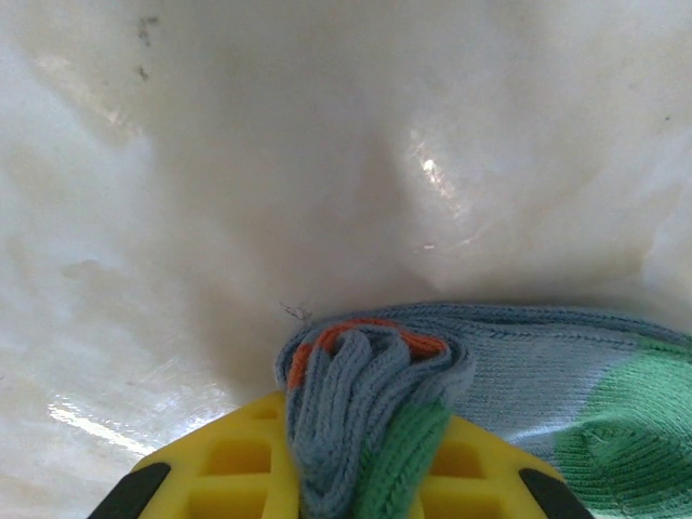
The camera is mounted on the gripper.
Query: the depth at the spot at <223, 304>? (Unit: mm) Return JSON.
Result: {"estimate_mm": 88}
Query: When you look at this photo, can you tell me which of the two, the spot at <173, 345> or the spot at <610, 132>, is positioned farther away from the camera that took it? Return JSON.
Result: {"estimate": "spot at <173, 345>"}
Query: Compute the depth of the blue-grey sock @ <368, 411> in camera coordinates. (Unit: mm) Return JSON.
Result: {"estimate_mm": 73}
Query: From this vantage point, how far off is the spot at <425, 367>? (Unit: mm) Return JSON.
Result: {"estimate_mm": 79}
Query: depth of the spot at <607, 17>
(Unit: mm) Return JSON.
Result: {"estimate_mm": 61}
